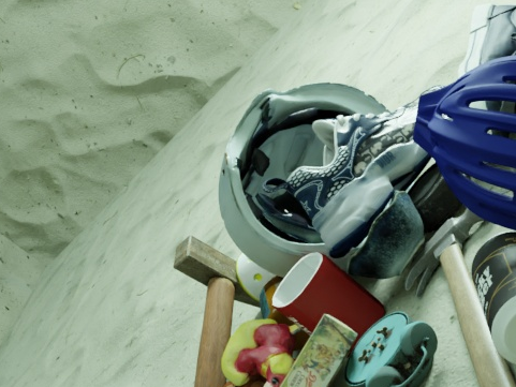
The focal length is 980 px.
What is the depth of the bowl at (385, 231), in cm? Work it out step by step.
Edges: (408, 194), (352, 275)
Real size ≈ 10.8 cm
Apparent size = √((408 − 352)² + (275 − 194)²) = 98 px
Depth = focal length × real size ÷ apparent size = 980 × 10.8 ÷ 98 = 108.0 cm
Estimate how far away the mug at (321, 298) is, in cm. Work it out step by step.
Edges: (289, 271), (363, 334)
Real size ≈ 11.2 cm
Apparent size = √((363 − 289)² + (334 − 271)²) = 97 px
Depth = focal length × real size ÷ apparent size = 980 × 11.2 ÷ 97 = 113.2 cm
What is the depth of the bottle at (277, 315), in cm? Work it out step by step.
Edges: (266, 283), (298, 351)
Real size ≈ 9.7 cm
Apparent size = √((298 − 266)² + (351 − 283)²) = 75 px
Depth = focal length × real size ÷ apparent size = 980 × 9.7 ÷ 75 = 126.7 cm
